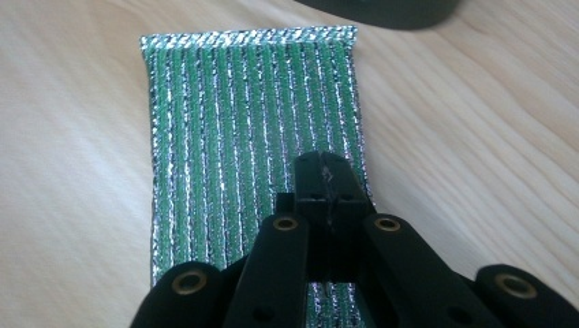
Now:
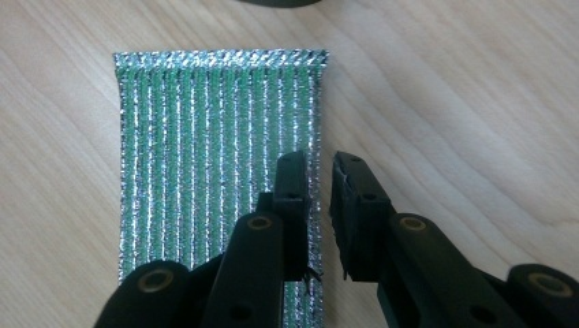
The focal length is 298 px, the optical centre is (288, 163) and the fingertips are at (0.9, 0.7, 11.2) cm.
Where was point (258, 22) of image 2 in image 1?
[384, 43]
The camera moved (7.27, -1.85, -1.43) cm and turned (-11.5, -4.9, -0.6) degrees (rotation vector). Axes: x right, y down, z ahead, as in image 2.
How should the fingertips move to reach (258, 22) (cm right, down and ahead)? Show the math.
Match in image 1: (384, 43)
Lens distortion: small
Corrected for the turn = (384, 43) rotated by (11.5, 4.9, 0.6) degrees = (428, -38)
Disparity in x = 428 − 258 = 170 px
Pixels from centre = 428 − 288 = 140 px
Depth = (focal length × move right − pixels from centre × move ahead) / disparity = (298 × 7.27 − 140 × (-1.43)) / 170 = (2166.46 − (-200.2)) / 170 = 2366.66 / 170 = 13.9 cm
Right of the camera = (x − centre x) × depth / focal length = (258 − 288) × 13.9 / 298 = -1.4 cm
Down from the camera = (y − centre y) × depth / focal length = (22 − 163) × 13.9 / 298 = -6.6 cm
From the fingertips = (right, down, depth) − fingertips = (-1.4, -6.6, 13.9) − (0.9, 0.7, 11.2) = (-2.3, -7.3, 2.7) cm
Would closing now pinch that exact spot? no
